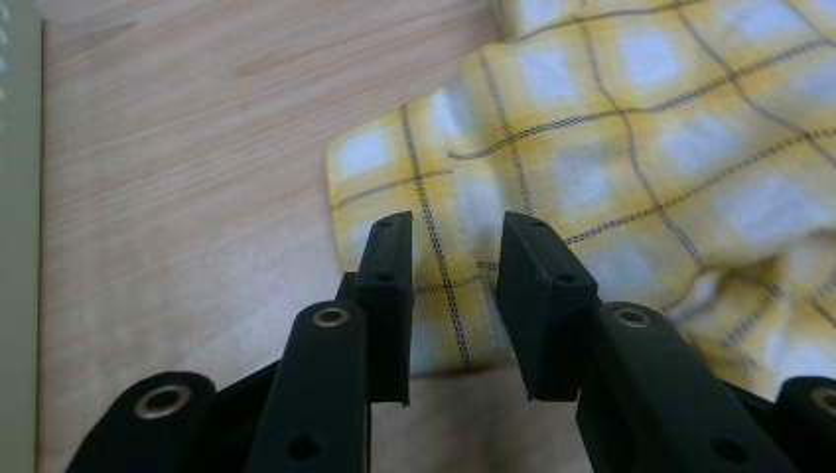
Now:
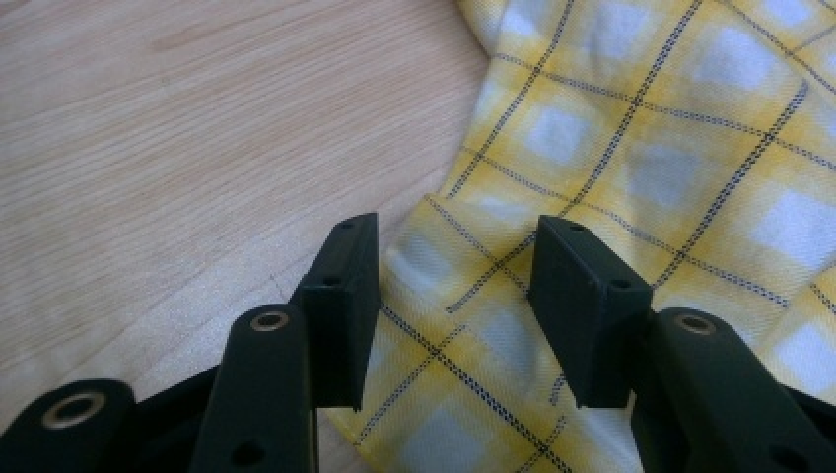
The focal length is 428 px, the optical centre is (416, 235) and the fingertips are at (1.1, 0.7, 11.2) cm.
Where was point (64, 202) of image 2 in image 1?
[143, 222]
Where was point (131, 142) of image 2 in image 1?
[207, 167]
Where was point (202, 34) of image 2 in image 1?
[282, 60]
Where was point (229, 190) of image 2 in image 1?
[293, 223]
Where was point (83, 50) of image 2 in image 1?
[176, 72]
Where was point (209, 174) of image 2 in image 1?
[275, 205]
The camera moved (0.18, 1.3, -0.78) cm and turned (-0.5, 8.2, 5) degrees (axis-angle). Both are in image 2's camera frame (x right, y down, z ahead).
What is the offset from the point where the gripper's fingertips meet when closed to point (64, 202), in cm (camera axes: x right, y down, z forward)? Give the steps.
Match in image 1: (143, 222)
Lens distortion: small
Corrected for the turn = (143, 222) rotated by (0.5, -8.2, -5) degrees = (47, 246)
Disparity in y = 246 − 202 = 44 px
Pixels from centre = 246 − 235 = 11 px
Depth = (focal length × move down − pixels from centre × move ahead) ÷ disparity = (428 × 1.3 − 11 × (-0.78)) ÷ 44 = (556.4 − (-8.58)) ÷ 44 = 564.98 ÷ 44 = 12.8 cm
Right of the camera ≈ -10.7 cm
Down from the camera ≈ -1.0 cm
From the fingertips = (right, down, depth) − fingertips = (-10.7, -1.0, 12.8) − (1.1, 0.7, 11.2) = (-11.8, -1.7, 1.6) cm
Between the fingers? no
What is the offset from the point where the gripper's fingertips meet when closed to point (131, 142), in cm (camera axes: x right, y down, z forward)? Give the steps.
Match in image 1: (207, 167)
Lens distortion: small
Corrected for the turn = (207, 167) rotated by (0.5, -8.2, -5) degrees = (119, 180)
Disparity in y = 180 − 142 = 38 px
Pixels from centre = 180 − 235 = -55 px
Depth = (focal length × move down − pixels from centre × move ahead) ÷ disparity = (428 × 1.3 − (-55) × (-0.78)) ÷ 38 = (556.4 − 42.9) ÷ 38 = 513.5 ÷ 38 = 13.5 cm
Right of the camera = (x − centre x) × depth ÷ focal length = (131 − 416) × 13.5 ÷ 428 = -9.0 cm
Down from the camera = (y − centre y) × depth ÷ focal length = (142 − 235) × 13.5 ÷ 428 = -2.9 cm
From the fingertips = (right, down, depth) − fingertips = (-9.0, -2.9, 13.5) − (1.1, 0.7, 11.2) = (-10.1, -3.6, 2.3) cm
Between the fingers? no
